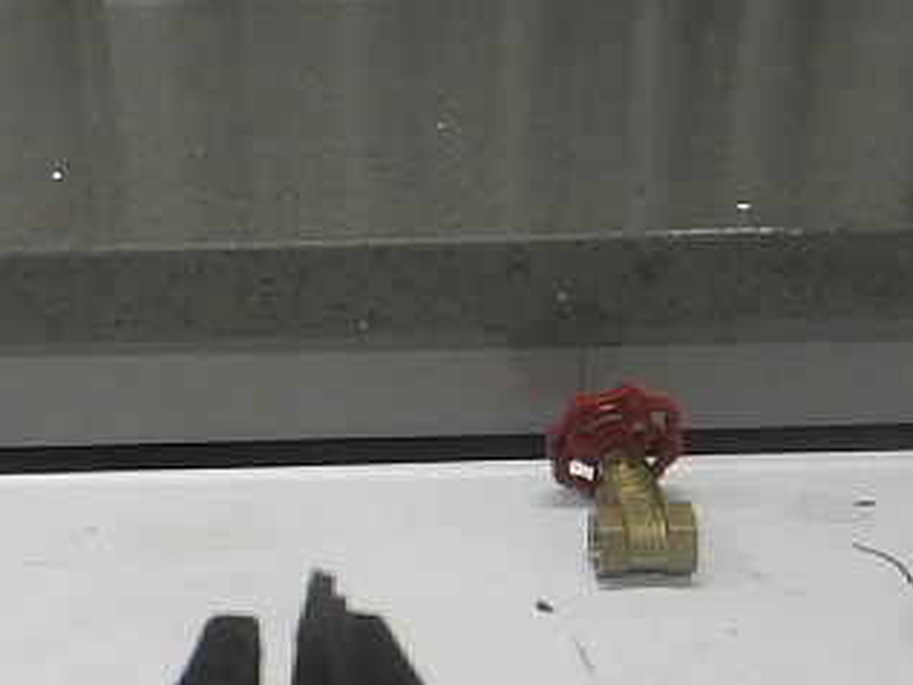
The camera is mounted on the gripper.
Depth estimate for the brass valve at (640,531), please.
Its depth is about 48.3 cm.
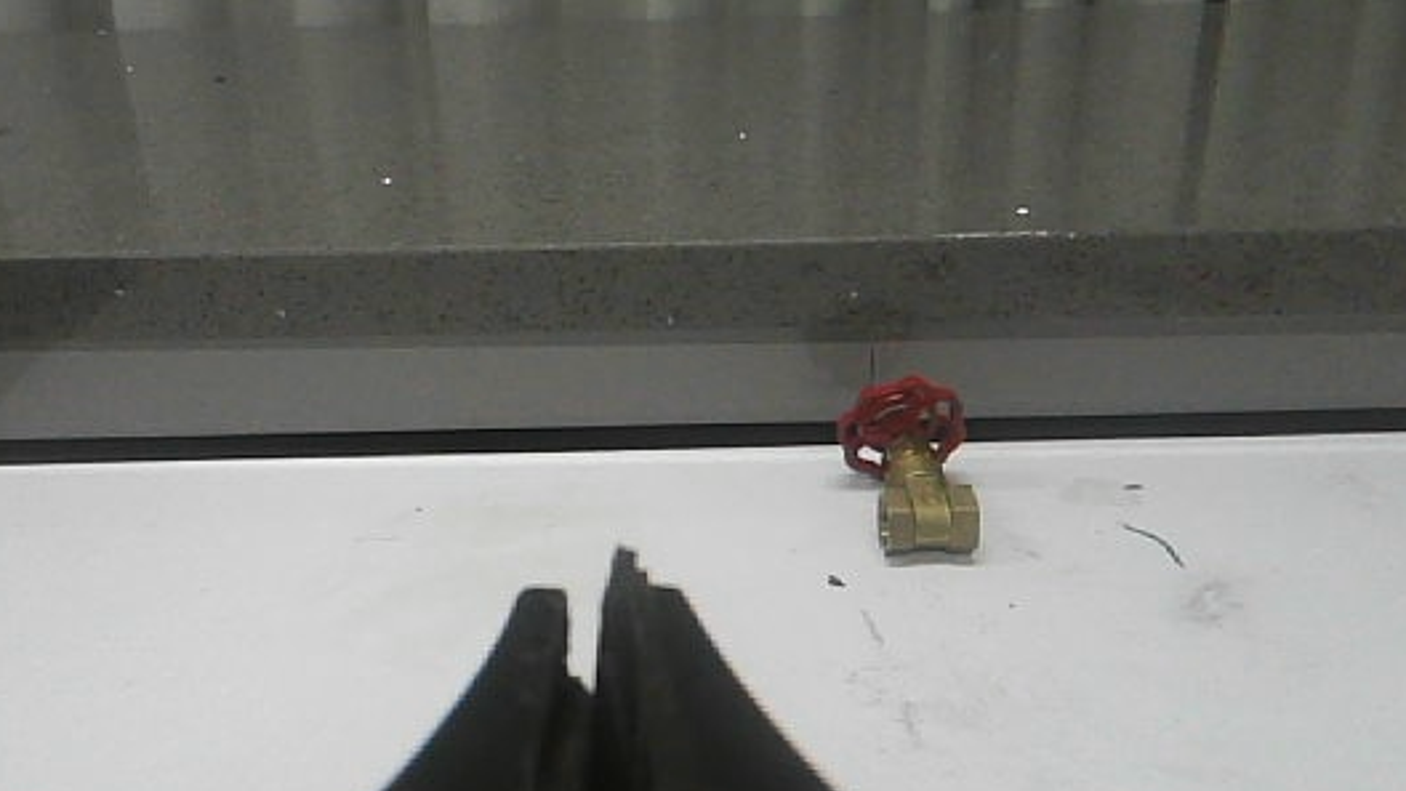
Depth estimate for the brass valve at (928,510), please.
Its depth is about 48.2 cm.
